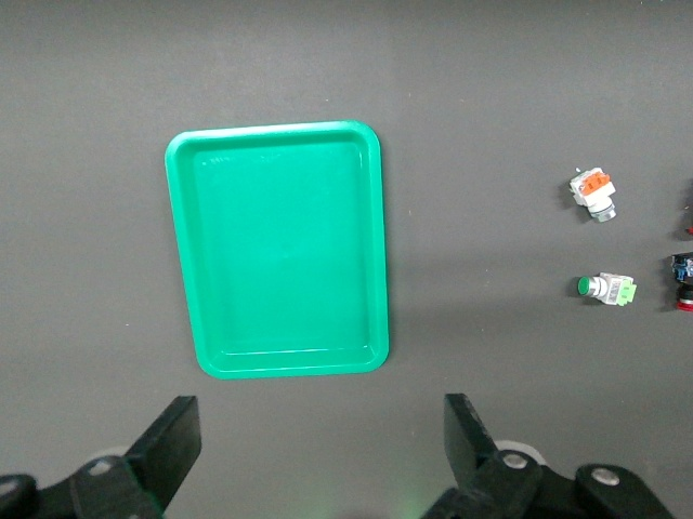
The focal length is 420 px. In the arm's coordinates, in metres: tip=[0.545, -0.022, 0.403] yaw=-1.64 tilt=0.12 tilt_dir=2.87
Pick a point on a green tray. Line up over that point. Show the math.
Green tray: pixel (277, 204)
Spot straight below the gripper: (349, 248)
Offset right in the picture ≈ -0.092 m
Offset up in the picture ≈ 0.059 m
Picture right, in the arm's axes = (cos(yaw), sin(yaw)) = (cos(-1.64), sin(-1.64)) = (-0.069, -0.998)
Picture up, in the arm's axes = (-sin(yaw), cos(yaw)) = (0.998, -0.069)
Move = offset right × picture right + offset up × picture up = -0.092 × (-0.069, -0.998) + 0.059 × (0.998, -0.069) = (0.065, 0.088) m
Target = tip + move = (0.545, -0.022) + (0.065, 0.088) = (0.610, 0.066) m
Distance to move = √(0.065² + 0.088²) = 0.109 m
Lined up before the move (within 0.02 m)? 0.109 ≥ 0.02, so no
